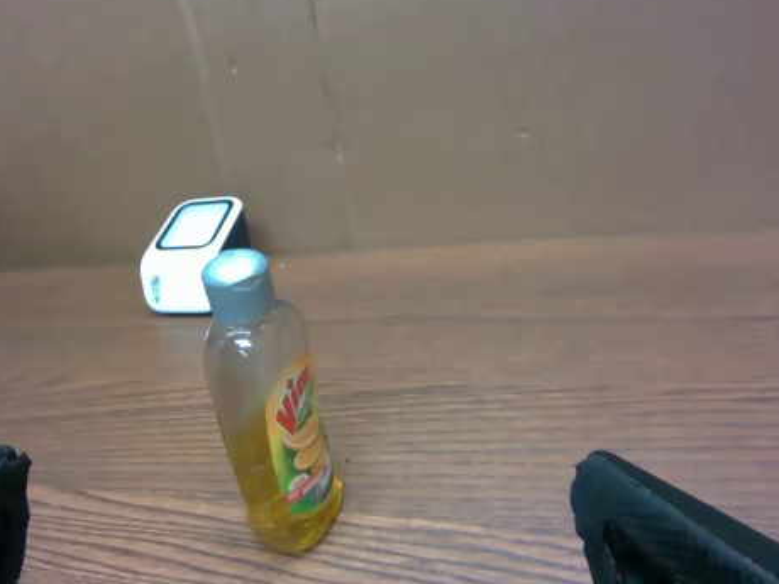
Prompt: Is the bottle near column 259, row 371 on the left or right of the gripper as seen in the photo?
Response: Hmm, left.

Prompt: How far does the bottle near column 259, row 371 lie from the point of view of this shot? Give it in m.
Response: Close to 0.254 m.

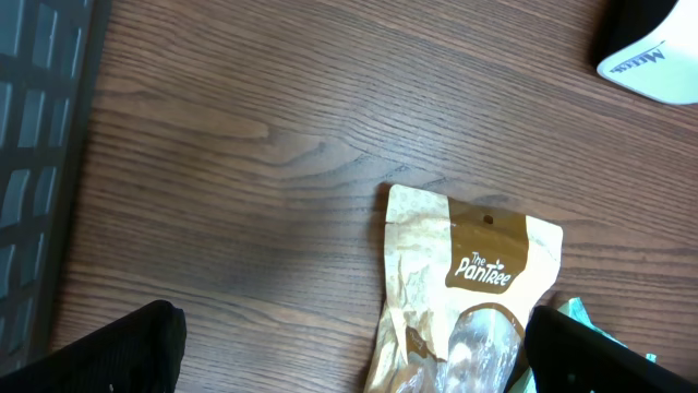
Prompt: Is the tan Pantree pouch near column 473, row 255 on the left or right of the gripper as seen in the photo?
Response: Hmm, right.

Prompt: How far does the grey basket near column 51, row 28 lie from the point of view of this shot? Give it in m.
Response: Close to 0.158 m.

